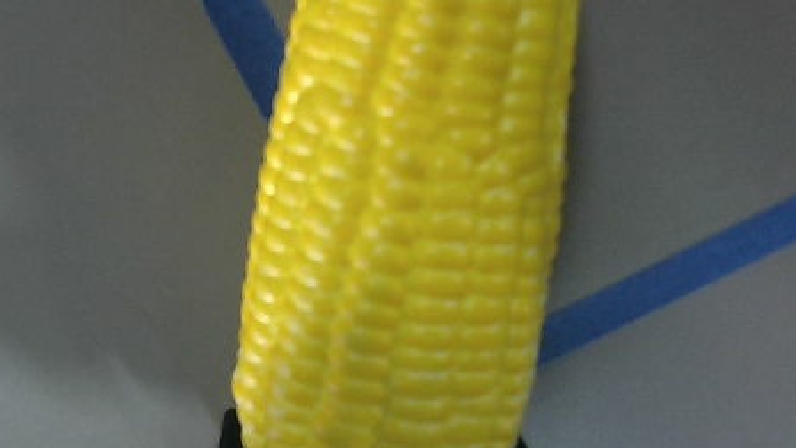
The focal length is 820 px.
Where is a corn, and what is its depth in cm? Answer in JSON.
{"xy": [407, 217], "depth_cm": 12.0}
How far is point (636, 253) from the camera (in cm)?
18.6
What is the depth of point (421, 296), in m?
0.121
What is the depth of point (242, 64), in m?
0.169
